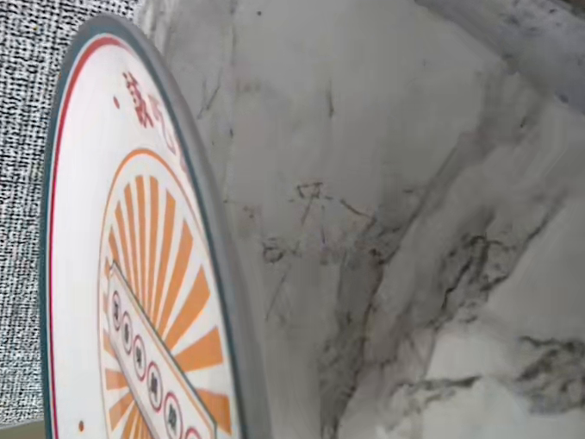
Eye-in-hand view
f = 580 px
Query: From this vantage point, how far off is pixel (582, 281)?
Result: I'd estimate 11.1 cm.
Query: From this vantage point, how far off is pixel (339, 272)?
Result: I'd estimate 16.8 cm.
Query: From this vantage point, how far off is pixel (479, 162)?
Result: I'd estimate 12.9 cm.
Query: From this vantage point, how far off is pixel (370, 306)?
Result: I'd estimate 15.8 cm.
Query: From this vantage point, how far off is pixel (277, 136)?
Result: I'd estimate 19.3 cm.
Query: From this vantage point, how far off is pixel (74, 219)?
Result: I'd estimate 18.6 cm.
